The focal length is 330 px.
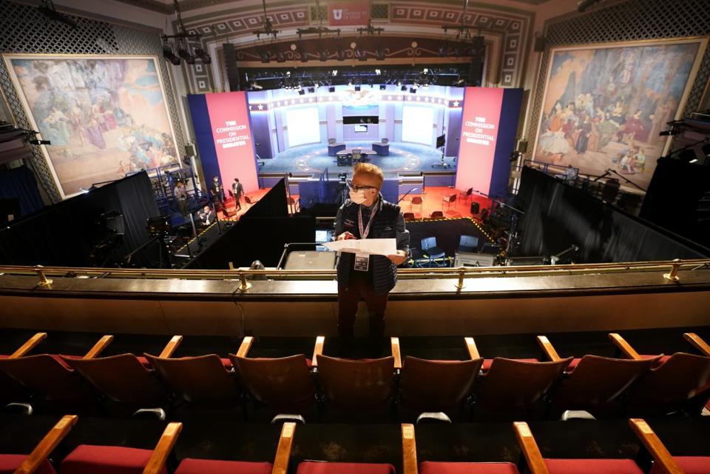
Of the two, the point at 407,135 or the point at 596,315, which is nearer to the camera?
the point at 596,315

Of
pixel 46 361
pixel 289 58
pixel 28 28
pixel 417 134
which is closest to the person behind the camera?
pixel 46 361

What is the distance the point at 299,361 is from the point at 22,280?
2.96 m

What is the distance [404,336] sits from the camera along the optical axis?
10.0 ft

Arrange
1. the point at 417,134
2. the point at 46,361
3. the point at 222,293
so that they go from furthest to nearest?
the point at 417,134
the point at 222,293
the point at 46,361

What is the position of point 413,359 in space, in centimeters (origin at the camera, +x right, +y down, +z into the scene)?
(35, 74, 197)

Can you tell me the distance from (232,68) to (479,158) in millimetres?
9855

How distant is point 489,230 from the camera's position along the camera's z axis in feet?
31.8

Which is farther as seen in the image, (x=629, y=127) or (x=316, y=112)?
(x=316, y=112)

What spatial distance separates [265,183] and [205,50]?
528cm

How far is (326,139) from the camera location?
71.8ft

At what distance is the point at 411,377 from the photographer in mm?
2078

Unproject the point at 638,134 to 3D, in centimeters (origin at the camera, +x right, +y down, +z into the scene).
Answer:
(741, -268, 851)

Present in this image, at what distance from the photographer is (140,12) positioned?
32.4ft

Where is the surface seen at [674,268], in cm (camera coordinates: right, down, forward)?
(267, 26, 272)

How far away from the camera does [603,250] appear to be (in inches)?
226

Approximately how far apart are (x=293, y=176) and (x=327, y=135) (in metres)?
8.16

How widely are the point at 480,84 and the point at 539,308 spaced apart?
12210 mm

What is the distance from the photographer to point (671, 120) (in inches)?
308

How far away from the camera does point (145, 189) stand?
29.8 ft

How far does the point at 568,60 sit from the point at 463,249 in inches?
280

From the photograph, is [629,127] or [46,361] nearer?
[46,361]

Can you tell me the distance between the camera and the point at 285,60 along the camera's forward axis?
475 inches
